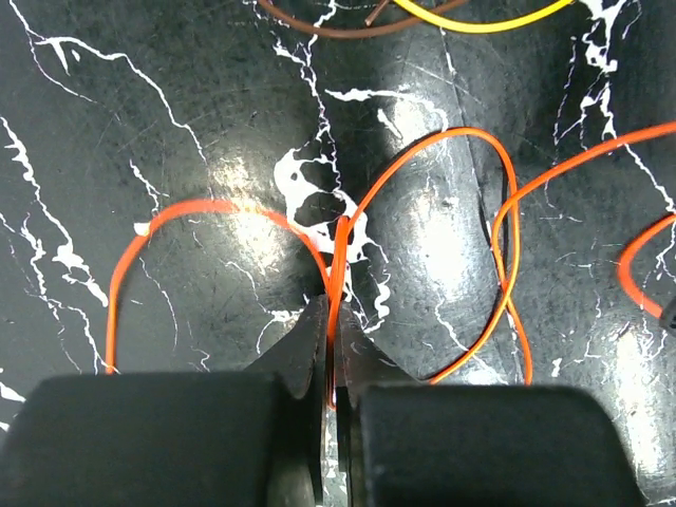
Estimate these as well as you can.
What's the straight distance from the surface at [22, 318] over to the surface at [143, 297]? Give it in inches. 2.0 inches
camera to the surface at [457, 241] distance pls
Give it in inches. 5.6 inches
What depth would a depth sensor at the camera report for the surface at [135, 75]? Give it in inches. 4.9 inches
How far would I have to move to get from the surface at [457, 241] to the surface at [145, 255] in a straight line? Give it in inches. 4.4 inches
Estimate depth: the surface at [145, 255]. Give it in inches. 5.8 inches
What's the range from the camera to the surface at [371, 310]? Give it in inches. 6.0 inches
